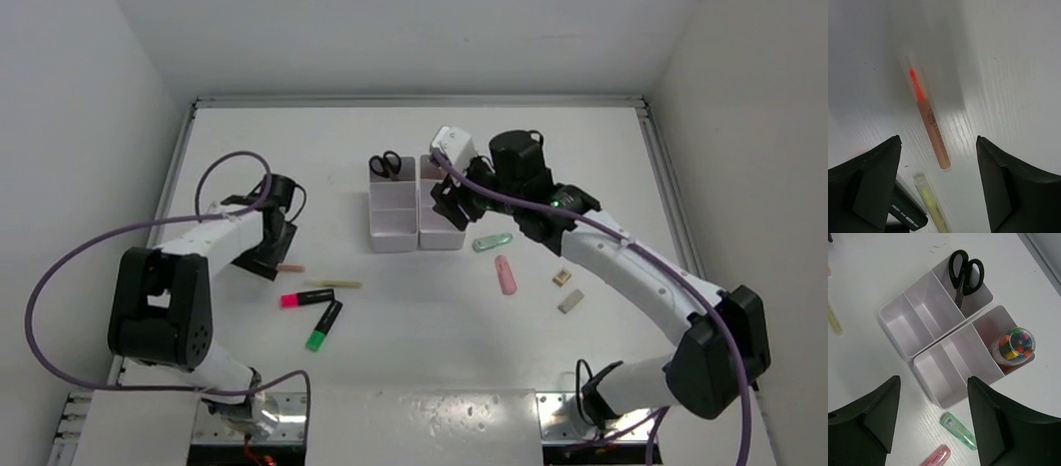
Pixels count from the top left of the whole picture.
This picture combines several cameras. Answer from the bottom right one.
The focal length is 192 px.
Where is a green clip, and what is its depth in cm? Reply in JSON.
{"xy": [958, 430], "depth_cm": 34.7}
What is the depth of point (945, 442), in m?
0.350
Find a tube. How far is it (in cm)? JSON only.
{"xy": [1016, 344], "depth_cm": 24.2}
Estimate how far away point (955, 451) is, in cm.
35.0
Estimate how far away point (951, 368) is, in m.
0.311
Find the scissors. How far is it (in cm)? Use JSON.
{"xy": [965, 274], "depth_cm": 28.4}
